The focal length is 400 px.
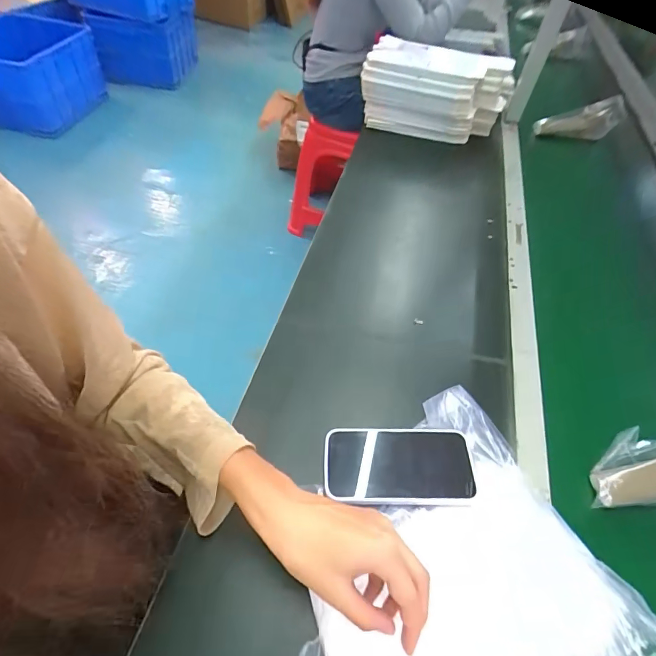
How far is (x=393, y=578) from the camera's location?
0.896 feet

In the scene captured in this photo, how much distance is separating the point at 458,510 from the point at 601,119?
90.9cm

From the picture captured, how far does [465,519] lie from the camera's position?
0.38m

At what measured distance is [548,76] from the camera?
1.09 metres

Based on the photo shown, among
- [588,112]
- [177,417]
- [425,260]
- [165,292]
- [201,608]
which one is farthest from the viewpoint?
[165,292]

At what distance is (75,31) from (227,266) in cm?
120.9

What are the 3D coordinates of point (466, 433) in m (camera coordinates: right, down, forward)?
(0.149, 0.114, 0.434)

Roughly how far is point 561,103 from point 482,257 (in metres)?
0.88

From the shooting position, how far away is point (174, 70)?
203.8cm

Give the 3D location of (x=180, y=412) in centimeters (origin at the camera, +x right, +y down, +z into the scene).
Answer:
(-12.9, 7.3, 35.2)

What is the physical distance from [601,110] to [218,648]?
114.4 centimetres

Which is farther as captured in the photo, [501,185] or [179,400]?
[501,185]

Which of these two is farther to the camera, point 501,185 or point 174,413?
point 501,185

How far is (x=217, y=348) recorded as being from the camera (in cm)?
198.5

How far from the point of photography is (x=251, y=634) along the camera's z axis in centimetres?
43.2

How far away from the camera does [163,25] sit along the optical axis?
5.856ft

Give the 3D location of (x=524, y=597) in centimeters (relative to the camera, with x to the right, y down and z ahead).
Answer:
(16.9, 23.1, 34.5)

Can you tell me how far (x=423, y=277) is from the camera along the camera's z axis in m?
0.68

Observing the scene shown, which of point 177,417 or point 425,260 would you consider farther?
point 425,260

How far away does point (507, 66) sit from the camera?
0.77 meters

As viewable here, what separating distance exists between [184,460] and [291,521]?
4.16 inches

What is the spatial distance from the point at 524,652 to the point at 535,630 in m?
0.02

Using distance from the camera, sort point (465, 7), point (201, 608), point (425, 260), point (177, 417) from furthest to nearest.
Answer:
point (465, 7), point (425, 260), point (201, 608), point (177, 417)
